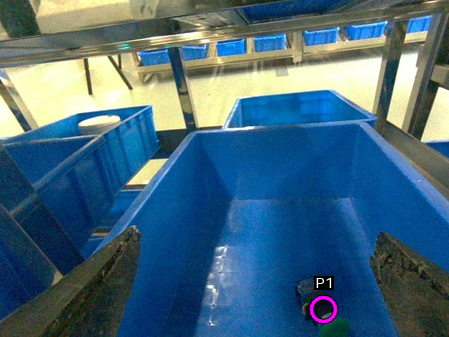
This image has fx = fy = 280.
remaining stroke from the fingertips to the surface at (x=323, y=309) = 144 mm.
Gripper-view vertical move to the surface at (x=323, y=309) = Down.
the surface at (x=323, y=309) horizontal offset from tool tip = Right 105 mm.
